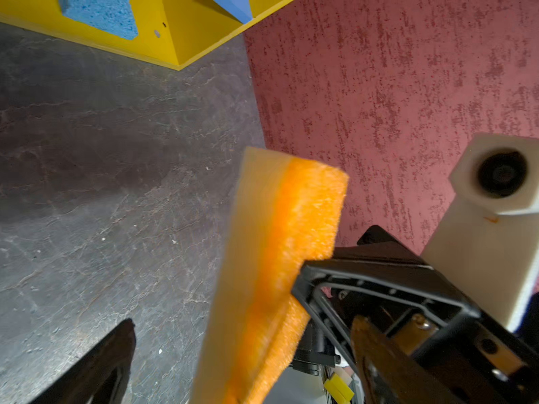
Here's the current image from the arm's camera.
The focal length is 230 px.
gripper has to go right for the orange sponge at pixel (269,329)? yep
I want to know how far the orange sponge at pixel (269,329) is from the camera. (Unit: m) Around 0.110 meters.
